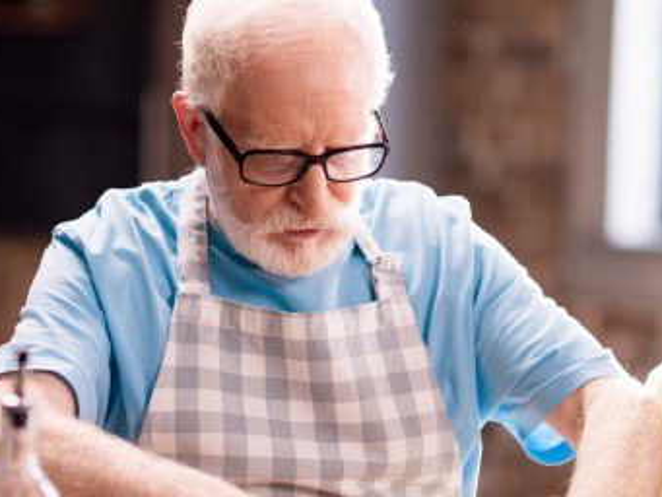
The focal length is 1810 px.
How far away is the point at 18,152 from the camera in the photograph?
5404mm

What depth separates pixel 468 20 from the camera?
15.2ft

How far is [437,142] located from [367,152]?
276cm

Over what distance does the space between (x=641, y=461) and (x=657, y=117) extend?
9.04 feet

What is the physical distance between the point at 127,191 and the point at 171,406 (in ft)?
1.04

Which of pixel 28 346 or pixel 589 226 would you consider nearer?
pixel 28 346

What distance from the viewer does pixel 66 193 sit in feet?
17.7

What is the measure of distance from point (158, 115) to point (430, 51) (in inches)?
30.3

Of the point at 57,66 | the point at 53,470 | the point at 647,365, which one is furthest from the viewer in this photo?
the point at 57,66

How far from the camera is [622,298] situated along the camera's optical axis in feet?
14.3

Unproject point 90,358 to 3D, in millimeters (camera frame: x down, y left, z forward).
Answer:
(113, 247, 1881)

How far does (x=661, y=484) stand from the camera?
1799 mm

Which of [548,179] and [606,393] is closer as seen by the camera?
[606,393]

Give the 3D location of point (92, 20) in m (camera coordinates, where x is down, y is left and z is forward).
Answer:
(-0.66, 0.69, 5.30)

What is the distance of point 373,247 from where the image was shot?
2.05 m

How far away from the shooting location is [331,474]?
76.0 inches

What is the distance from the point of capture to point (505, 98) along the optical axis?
4570 millimetres

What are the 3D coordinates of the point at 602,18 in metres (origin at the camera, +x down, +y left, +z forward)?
(-0.56, -0.66, 4.36)

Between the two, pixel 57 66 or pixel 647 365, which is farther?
pixel 57 66

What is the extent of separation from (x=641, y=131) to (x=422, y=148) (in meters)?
0.56

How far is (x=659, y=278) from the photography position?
14.1 feet

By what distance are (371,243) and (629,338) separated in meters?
2.40

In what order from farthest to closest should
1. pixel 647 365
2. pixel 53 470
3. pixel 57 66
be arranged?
pixel 57 66, pixel 647 365, pixel 53 470
